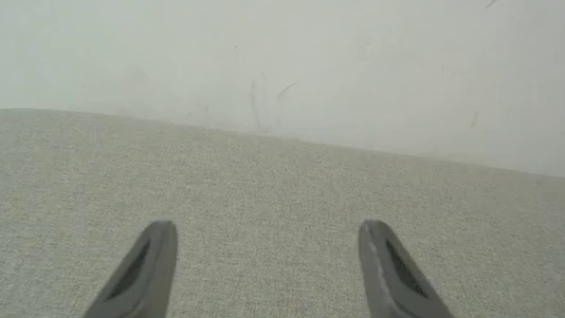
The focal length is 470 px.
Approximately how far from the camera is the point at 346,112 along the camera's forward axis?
54.6 centimetres

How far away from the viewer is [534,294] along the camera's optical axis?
0.26 m

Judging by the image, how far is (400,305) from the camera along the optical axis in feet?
0.27

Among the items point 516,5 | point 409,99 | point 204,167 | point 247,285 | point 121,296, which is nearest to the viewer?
point 121,296

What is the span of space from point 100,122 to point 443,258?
0.31 meters

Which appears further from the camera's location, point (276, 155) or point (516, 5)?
point (516, 5)

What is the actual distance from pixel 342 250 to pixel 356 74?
291 millimetres

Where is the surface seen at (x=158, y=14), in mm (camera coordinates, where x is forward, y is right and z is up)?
(516, -137, 159)

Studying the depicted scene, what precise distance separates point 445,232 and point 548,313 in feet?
0.25

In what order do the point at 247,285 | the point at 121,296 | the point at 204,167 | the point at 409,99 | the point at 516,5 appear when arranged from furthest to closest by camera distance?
the point at 409,99, the point at 516,5, the point at 204,167, the point at 247,285, the point at 121,296

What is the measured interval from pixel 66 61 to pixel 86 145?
225mm

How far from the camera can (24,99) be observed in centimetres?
57.9

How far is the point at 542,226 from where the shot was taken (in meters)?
0.32

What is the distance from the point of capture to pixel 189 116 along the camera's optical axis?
0.57 metres

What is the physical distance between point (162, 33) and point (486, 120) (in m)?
0.38

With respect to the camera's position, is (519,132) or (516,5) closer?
(516,5)

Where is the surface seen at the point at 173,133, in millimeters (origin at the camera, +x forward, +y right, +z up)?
(406, -95, 22)

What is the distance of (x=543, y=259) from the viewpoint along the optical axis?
28.6 cm

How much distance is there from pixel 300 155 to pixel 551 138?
1.099 ft

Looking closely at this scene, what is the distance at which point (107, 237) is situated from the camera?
0.28 metres

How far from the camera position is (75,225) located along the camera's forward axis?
287 millimetres

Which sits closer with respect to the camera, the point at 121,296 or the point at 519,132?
the point at 121,296

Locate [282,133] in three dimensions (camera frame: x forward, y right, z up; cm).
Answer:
(56.7, -0.1, 3.1)
